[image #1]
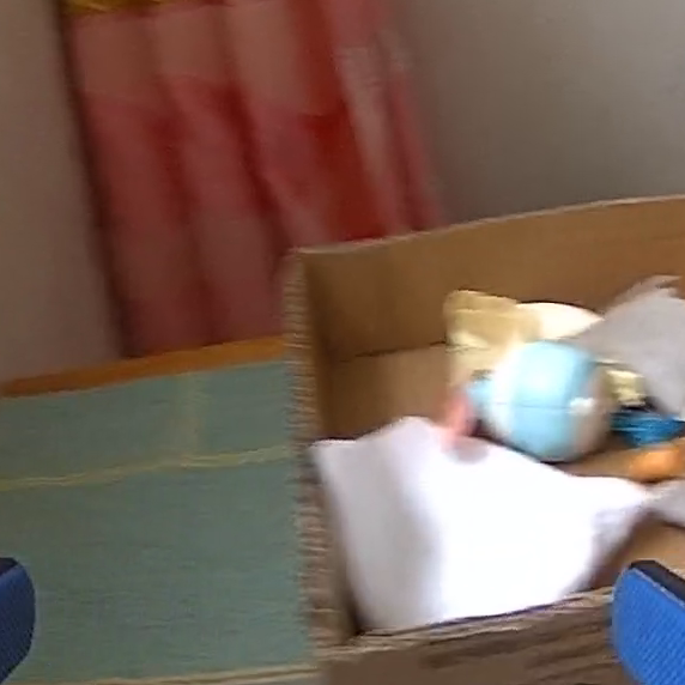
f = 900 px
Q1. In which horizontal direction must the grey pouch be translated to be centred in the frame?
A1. left

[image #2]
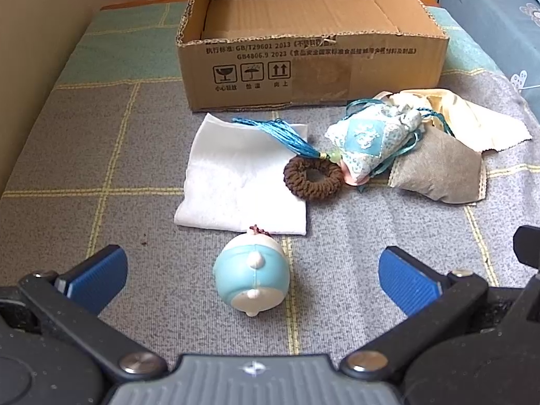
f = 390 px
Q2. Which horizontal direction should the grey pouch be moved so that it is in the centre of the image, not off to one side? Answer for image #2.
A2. left

